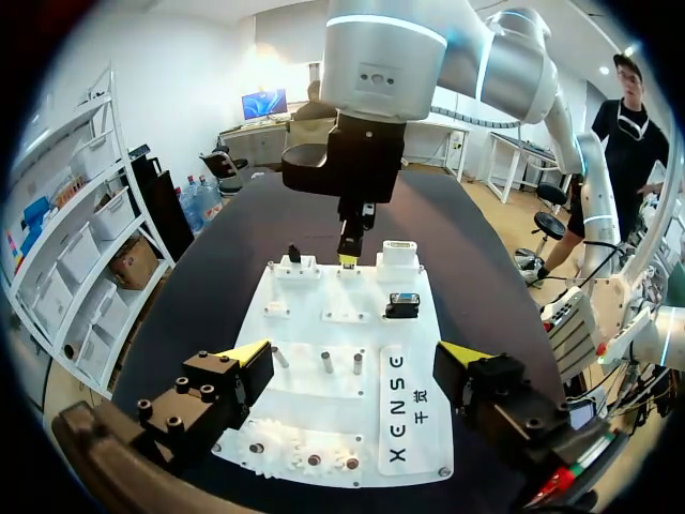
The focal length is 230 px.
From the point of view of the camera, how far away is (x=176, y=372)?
206 millimetres

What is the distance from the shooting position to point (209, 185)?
1.661 meters

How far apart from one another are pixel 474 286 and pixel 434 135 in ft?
9.579

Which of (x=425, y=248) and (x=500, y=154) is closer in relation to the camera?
(x=425, y=248)

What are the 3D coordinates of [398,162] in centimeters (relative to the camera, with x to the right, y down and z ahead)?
(3.9, -8.4, 17.4)

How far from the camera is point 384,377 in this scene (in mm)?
222

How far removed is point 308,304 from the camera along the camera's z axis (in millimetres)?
300

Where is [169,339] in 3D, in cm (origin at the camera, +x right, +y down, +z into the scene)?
(-27.7, 11.8, 24.2)

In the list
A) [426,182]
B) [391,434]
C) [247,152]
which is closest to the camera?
[391,434]

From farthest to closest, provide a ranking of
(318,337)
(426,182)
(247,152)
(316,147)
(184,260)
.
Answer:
(247,152), (426,182), (184,260), (318,337), (316,147)

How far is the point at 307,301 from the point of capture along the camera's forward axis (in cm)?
30.4

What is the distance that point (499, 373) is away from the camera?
0.061 meters

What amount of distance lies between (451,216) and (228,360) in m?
0.527

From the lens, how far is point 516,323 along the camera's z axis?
265 millimetres

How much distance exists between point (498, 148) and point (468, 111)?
0.640 meters

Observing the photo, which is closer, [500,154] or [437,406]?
[437,406]

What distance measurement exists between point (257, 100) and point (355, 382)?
10.989 feet

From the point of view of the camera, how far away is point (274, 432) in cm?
16.9

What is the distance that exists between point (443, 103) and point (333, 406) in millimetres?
3151

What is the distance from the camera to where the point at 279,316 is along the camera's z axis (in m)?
0.284

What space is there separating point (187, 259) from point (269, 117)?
2.952 m

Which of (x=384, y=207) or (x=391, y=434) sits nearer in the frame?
(x=391, y=434)

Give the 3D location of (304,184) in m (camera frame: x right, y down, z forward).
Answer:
(-0.045, -0.071, 0.196)
